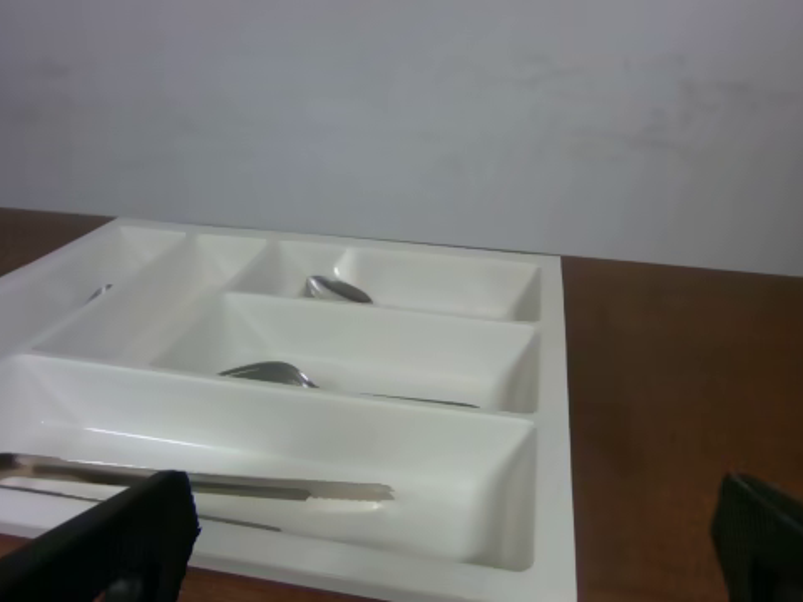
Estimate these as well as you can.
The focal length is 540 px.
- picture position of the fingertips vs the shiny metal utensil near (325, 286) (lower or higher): lower
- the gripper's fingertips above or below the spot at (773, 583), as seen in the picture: above
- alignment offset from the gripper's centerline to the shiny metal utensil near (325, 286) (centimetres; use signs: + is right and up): [-11.6, -12.7]
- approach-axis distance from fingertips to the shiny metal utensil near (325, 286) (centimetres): 38.8
